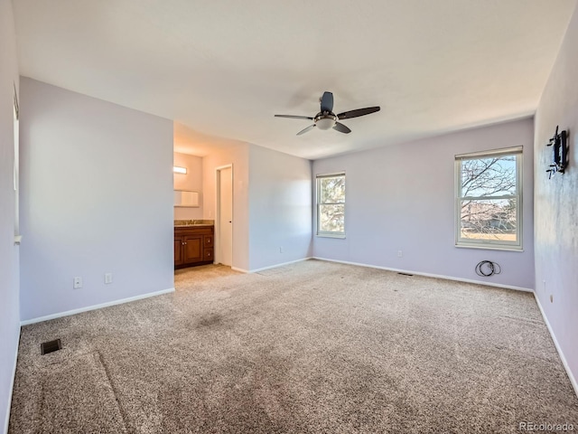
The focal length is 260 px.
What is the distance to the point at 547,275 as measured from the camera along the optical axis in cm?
266

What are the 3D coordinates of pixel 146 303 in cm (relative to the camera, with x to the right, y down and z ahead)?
(-177, 108, 326)

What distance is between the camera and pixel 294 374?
1846 millimetres

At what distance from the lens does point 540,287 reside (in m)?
3.12

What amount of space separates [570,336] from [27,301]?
15.3 feet

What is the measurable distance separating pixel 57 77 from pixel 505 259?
6.05 m

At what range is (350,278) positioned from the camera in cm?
453

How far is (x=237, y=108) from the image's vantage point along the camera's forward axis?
3.32 metres

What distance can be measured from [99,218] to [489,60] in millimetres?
4298

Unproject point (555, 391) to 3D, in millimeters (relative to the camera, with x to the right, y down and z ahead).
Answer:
(1713, 1116, 1678)

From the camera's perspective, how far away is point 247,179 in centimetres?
494

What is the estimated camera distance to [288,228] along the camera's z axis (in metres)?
5.75

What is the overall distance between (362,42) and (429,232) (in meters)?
3.59

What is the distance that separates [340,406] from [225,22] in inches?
104

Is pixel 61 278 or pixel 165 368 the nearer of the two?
pixel 165 368

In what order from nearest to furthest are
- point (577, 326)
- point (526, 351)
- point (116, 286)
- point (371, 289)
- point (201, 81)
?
point (577, 326) < point (526, 351) < point (201, 81) < point (116, 286) < point (371, 289)

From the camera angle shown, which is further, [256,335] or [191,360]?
[256,335]

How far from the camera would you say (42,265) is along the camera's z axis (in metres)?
2.71

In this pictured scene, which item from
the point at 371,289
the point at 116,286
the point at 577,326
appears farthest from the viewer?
the point at 371,289

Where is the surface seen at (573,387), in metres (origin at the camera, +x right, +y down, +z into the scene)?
(1.85, 1.11, 1.70)

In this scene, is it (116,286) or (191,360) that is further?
(116,286)

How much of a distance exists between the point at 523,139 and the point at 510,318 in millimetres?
2581

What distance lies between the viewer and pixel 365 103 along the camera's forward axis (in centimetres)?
318
